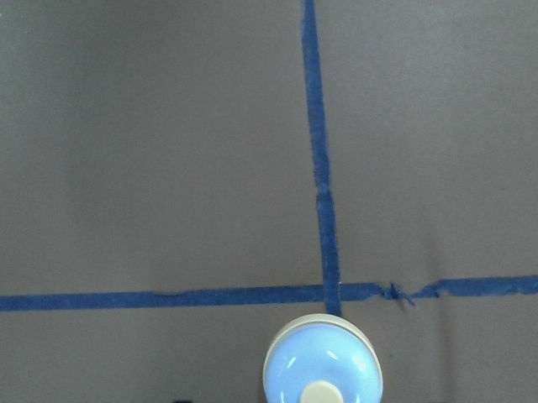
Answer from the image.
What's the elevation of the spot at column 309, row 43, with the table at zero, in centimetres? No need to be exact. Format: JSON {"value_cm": 0}
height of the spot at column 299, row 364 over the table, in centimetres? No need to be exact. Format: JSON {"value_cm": 3}
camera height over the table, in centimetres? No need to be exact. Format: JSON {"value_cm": 23}
